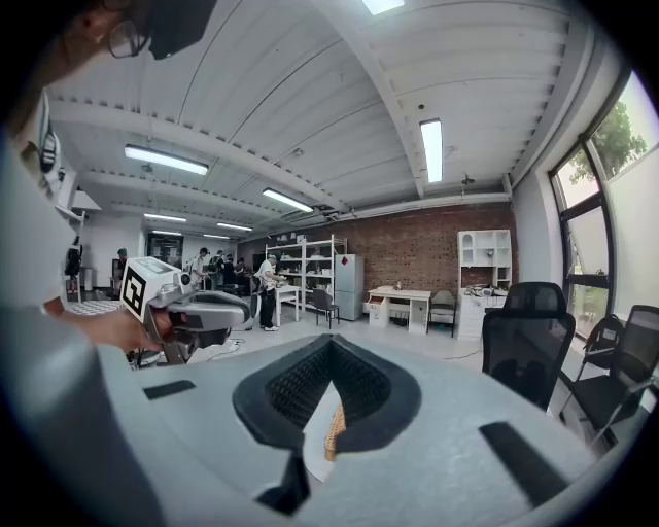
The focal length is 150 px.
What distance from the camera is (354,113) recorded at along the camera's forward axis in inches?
53.90

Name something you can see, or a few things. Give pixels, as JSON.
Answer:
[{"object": "wicker box", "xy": [333, 433]}]

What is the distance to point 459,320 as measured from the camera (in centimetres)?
213.1

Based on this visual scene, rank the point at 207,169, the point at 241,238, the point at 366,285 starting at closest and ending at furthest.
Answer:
the point at 207,169, the point at 366,285, the point at 241,238

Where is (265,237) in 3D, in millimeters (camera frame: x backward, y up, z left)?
(-5974, 779, 2642)

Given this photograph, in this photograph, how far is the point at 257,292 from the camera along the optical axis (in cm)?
275.3

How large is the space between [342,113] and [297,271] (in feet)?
13.240

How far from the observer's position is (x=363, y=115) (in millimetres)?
1386

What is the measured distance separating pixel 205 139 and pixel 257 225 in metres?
4.396

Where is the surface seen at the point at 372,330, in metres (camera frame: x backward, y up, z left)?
(-2.905, -1.514, -0.850)

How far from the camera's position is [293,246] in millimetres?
4625

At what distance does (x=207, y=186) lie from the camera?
2820 mm

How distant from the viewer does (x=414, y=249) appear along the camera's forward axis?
325.6 cm

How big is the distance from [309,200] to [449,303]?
3979mm

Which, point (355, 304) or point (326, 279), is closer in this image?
point (355, 304)

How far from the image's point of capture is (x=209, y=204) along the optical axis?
372.7cm

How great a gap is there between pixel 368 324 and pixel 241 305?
3.528 meters

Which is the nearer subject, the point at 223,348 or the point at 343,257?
the point at 223,348
